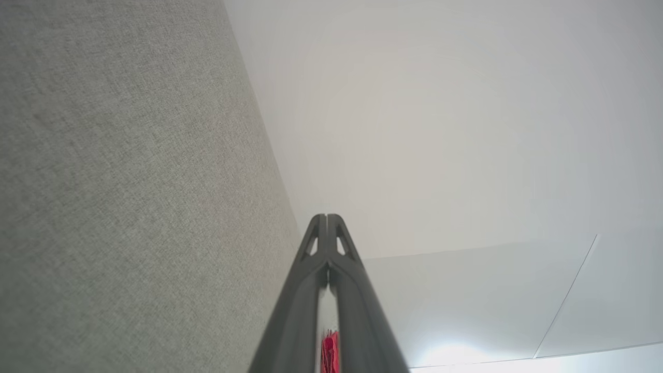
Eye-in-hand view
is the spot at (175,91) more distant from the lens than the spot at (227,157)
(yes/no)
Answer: no
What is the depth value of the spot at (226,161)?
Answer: Depth: 10.4in.
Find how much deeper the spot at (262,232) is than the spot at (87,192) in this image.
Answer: Close to 7.5in.
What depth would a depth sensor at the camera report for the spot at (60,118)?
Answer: 4.9in, roughly.
